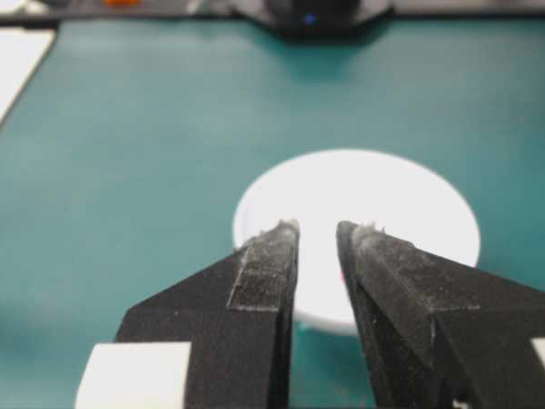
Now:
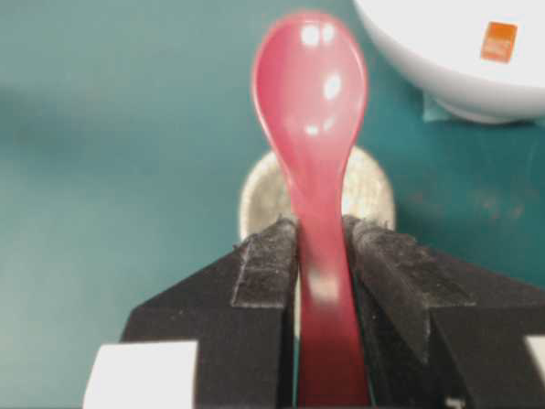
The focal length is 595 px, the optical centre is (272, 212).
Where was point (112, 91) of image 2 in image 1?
[61, 296]
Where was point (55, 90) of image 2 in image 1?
[15, 296]
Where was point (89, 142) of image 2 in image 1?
[39, 340]
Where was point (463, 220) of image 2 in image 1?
[319, 400]
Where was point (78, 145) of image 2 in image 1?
[30, 343]
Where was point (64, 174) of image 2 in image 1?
[17, 367]
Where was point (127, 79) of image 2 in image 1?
[73, 286]
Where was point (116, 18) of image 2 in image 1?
[68, 235]
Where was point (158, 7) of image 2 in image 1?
[102, 226]
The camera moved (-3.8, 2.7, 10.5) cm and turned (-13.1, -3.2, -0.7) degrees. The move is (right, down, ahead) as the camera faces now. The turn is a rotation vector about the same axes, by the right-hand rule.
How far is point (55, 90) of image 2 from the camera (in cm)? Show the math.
In image 1: (15, 296)
Lens distortion: small
Corrected for the turn = (15, 296) rotated by (13.1, 3.2, 0.7) degrees = (55, 156)
Disparity in y = 156 - 90 = 66 px
Pixels from centre = 156 - 212 = -56 px
Depth = (focal length * move down - pixels from centre * move ahead) / disparity = (595 * 2.7 - (-56) * 10.5) / 66 = (1606.5 - (-588)) / 66 = 2194.5 / 66 = 33.2 cm
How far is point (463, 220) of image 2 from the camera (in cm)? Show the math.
In image 1: (319, 400)
Lens distortion: small
Corrected for the turn = (319, 400) rotated by (13.1, 3.2, 0.7) degrees = (349, 259)
Disparity in x = 349 - 463 = -114 px
Pixels from centre = 349 - 272 = 77 px
Depth = (focal length * move right - pixels from centre * move ahead) / disparity = (595 * (-3.8) - 77 * 10.5) / (-114) = (-2261 - 808.5) / (-114) = -3069.5 / (-114) = 26.9 cm
